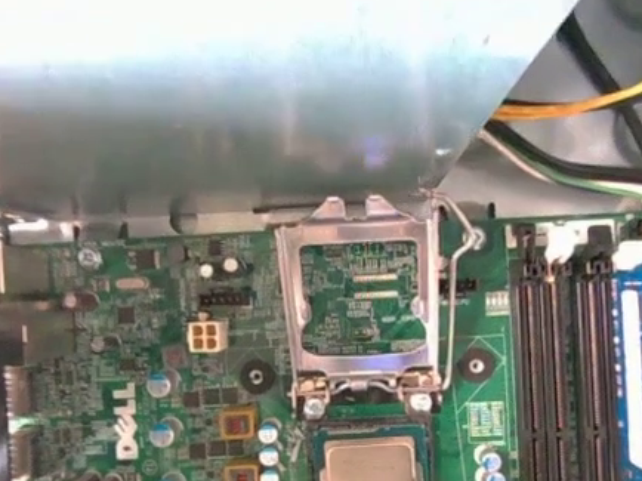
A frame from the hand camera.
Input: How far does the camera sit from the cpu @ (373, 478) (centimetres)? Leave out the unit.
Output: 18.8
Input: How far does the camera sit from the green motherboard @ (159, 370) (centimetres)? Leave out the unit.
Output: 20.2
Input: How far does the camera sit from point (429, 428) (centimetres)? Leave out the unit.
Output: 19.1
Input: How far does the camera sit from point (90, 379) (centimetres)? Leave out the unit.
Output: 20.4
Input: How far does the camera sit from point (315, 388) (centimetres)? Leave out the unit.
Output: 19.4
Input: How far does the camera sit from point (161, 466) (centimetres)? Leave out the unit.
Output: 19.9
